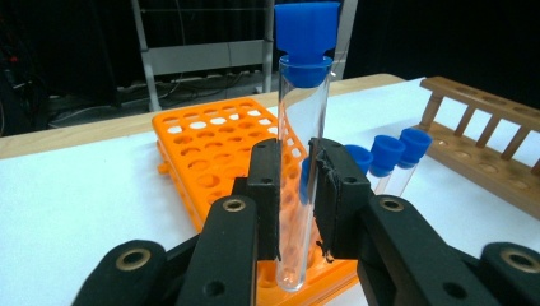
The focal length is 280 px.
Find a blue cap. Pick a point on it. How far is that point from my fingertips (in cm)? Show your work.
Where the fingertips would meet: at (293, 171), depth ≈ 11.4 cm
Blue cap: at (415, 137), depth ≈ 15.5 cm
Forward = object depth - fingertip depth = 15.5 - 11.4 = 4.1 cm
Right of the fingertips ≈ 7.2 cm
Down from the fingertips ≈ -1.7 cm
Distance = sqrt(forward^2 + right^2 + down^2) = sqrt(4.1^2 + 7.2^2 + (-1.7)^2) = 8.5 cm
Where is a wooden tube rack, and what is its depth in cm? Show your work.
Location: (488, 166)
Edges: (465, 177), (509, 100)
Size in the image = sqrt((509 - 465)^2 + (177 - 100)^2) = 89 px
Physical size ≈ 9.0 cm
Distance = focal length * physical size / size in the image = 280 * 9.0 / 89 = 28.3 cm
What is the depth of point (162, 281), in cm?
5.8
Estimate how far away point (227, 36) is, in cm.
201.8
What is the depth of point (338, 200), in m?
0.07
